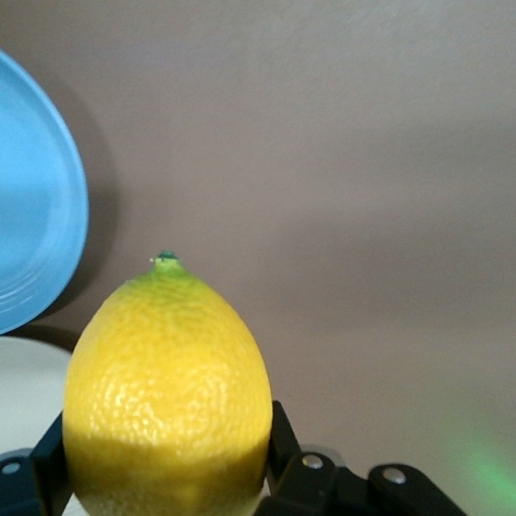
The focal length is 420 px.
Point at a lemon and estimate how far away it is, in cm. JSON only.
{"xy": [169, 397], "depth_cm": 10.5}
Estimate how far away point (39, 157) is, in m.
0.26
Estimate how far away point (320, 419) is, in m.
0.35
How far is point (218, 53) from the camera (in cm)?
24.7
